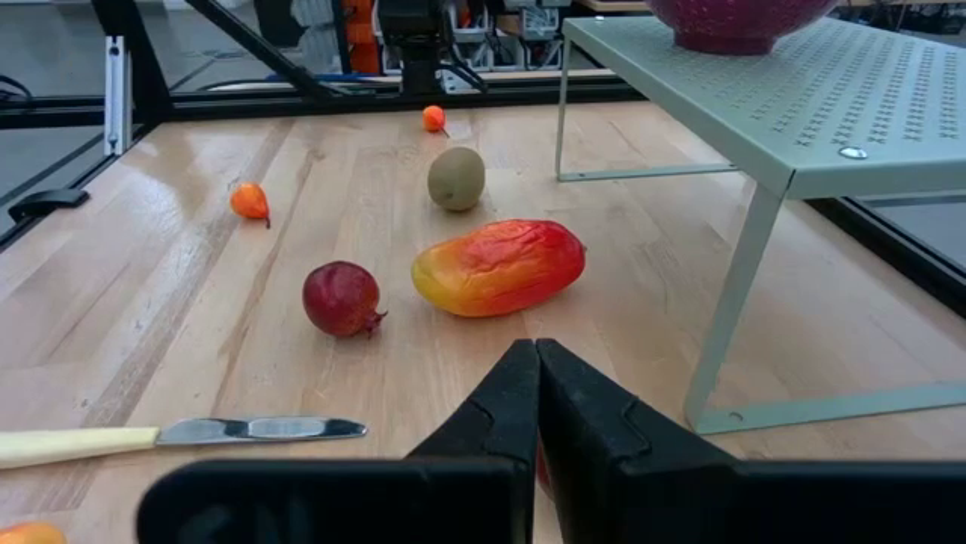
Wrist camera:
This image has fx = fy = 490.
What's the minimum gripper opening that fits around the mango at <498, 268>? (in cm) Round it.

Roughly 6 cm.

need distance the mango at <498, 268> to the shelf at <785, 91>
(in cm) Round it.

Roughly 19 cm.

I'm curious how long the mango at <498, 268> is. (in cm) Round it.

Roughly 12 cm.

what is distance of the mango at <498, 268> to the camera
(in cm) Round it.

Roughly 32 cm.

